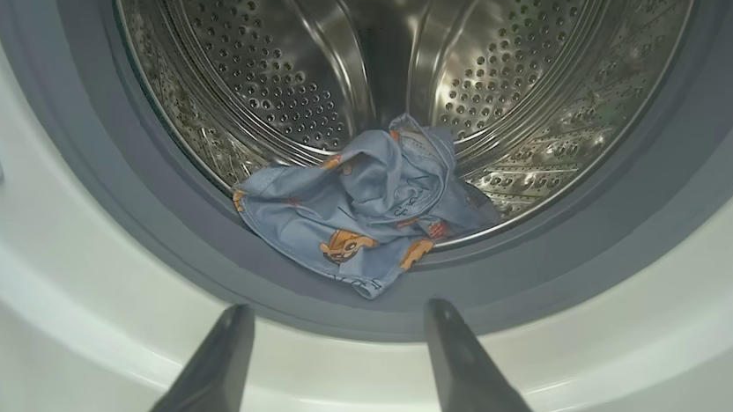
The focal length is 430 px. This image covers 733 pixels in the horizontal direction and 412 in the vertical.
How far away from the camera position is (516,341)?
24.6 centimetres

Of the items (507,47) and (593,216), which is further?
(507,47)

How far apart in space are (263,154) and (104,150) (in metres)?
0.39

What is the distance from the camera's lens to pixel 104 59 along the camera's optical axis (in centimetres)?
19.5

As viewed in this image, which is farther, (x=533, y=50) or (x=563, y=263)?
(x=533, y=50)

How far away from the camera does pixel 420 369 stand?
0.840 ft

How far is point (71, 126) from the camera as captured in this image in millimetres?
179

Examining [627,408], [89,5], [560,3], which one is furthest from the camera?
[560,3]

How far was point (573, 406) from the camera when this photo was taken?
26.0cm

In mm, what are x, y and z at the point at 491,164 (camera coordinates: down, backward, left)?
(-54, -578, -162)

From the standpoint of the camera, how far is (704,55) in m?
0.21

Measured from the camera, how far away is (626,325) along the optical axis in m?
0.24

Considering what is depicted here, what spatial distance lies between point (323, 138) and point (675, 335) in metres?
0.46

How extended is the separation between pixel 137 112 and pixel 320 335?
0.500 ft

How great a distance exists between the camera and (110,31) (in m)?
0.20

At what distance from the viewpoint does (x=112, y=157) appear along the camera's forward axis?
0.20 metres

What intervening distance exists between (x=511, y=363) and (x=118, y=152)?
24.0 cm

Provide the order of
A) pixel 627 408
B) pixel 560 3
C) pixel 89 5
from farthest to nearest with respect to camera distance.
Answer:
pixel 560 3 > pixel 627 408 > pixel 89 5

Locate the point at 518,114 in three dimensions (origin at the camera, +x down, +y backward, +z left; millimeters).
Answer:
(-115, -564, -192)

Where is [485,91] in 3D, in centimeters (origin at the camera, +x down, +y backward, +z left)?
(-14.3, -55.6, -14.8)

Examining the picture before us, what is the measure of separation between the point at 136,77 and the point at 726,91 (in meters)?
0.28

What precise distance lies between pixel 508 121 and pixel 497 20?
0.411 feet
